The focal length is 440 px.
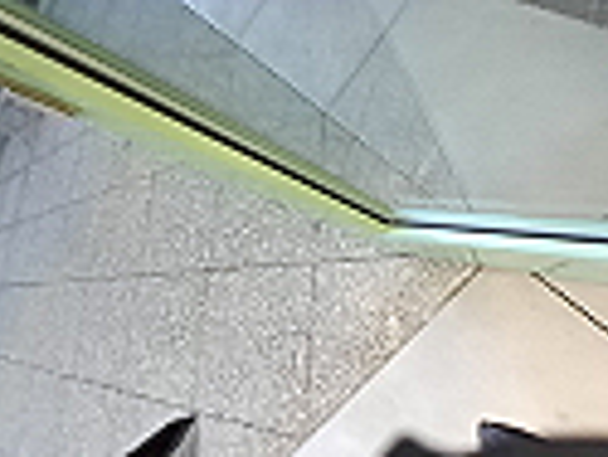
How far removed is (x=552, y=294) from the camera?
91.4cm

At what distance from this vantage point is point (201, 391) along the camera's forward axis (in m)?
1.46

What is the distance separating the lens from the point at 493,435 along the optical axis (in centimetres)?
13.9

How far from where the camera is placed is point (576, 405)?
2.870 ft

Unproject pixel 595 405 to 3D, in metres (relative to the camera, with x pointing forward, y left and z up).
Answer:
(0.857, -0.548, -0.336)

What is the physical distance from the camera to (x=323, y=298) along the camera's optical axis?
123.7 cm

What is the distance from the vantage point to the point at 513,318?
935mm

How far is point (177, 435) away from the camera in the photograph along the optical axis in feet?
0.44

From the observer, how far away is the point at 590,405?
85.9 centimetres

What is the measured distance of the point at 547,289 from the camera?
925 mm
